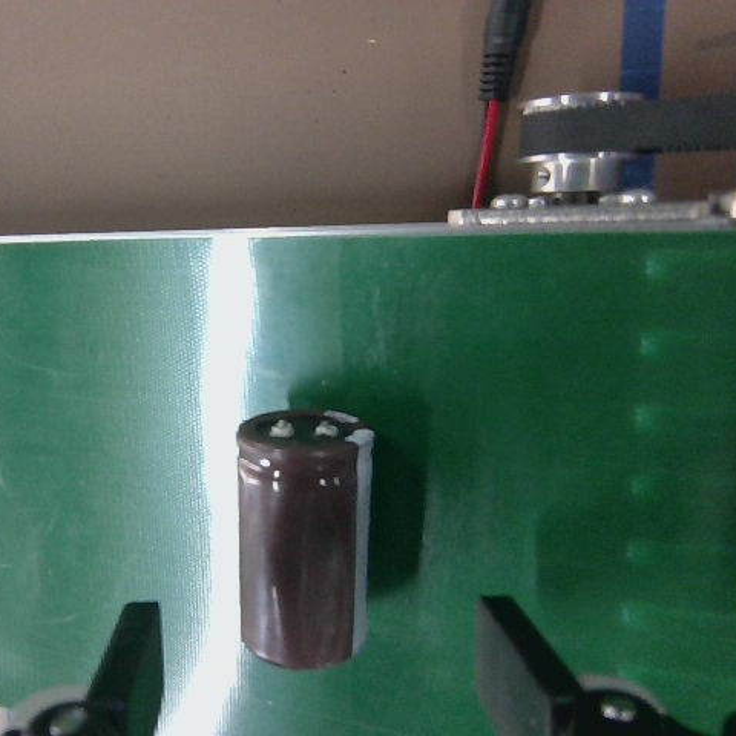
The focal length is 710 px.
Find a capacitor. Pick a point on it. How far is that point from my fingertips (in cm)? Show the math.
Where the fingertips would meet: pixel (316, 630), depth ≈ 16.0 cm
Capacitor: pixel (305, 460), depth ≈ 14.8 cm
Forward = object depth - fingertip depth = 14.8 - 16.0 = -1.2 cm
Right of the fingertips ≈ -0.3 cm
Down from the fingertips ≈ -4.0 cm
Distance = √(forward² + right² + down²) = √((-1.2)² + (-0.3)² + (-4.0)²) = 4.2 cm
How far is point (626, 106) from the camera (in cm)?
15.4
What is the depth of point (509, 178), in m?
0.21
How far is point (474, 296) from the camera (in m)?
0.16
